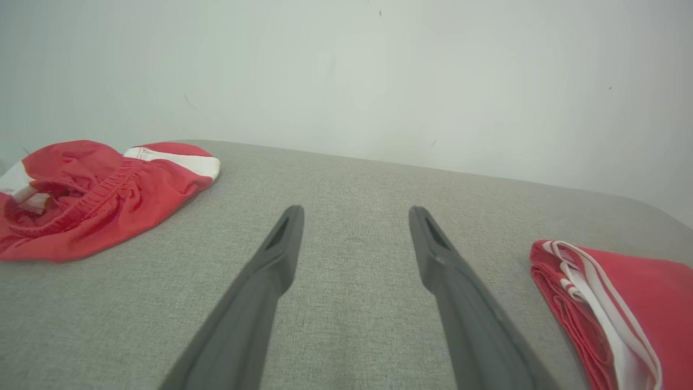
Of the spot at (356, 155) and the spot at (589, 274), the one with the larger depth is the spot at (356, 155).
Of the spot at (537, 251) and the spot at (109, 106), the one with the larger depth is the spot at (109, 106).
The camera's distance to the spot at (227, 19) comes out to 51.4 centimeters.
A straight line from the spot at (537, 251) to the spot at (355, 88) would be 48.1 centimeters long.
